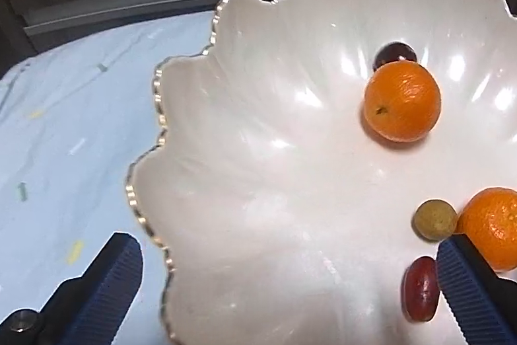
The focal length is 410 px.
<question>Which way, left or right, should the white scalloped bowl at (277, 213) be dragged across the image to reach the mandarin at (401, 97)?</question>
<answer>right</answer>
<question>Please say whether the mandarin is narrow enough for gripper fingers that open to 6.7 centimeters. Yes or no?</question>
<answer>yes</answer>
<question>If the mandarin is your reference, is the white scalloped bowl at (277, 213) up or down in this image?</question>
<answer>down</answer>
